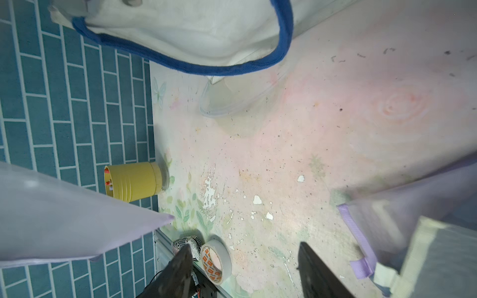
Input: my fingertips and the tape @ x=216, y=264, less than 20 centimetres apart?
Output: no
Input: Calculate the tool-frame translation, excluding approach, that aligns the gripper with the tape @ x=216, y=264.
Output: left 6.1 centimetres; down 31.7 centimetres
